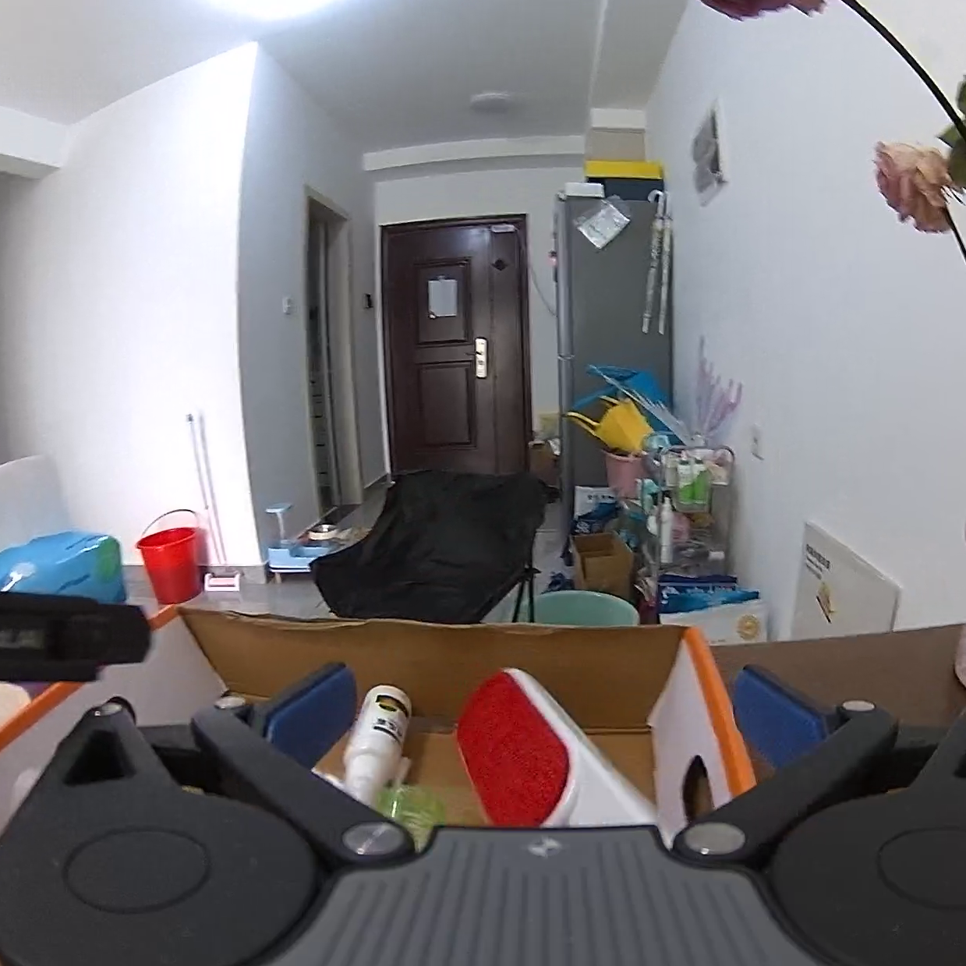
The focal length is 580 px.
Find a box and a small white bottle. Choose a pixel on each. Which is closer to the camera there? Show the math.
Box: at (603, 558), depth: about 211.5 cm
Small white bottle: at (373, 751), depth: about 26.4 cm
Depths: 26.4 < 211.5
Answer: small white bottle
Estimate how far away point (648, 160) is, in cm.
280.8
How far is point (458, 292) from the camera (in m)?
4.22
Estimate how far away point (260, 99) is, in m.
1.98
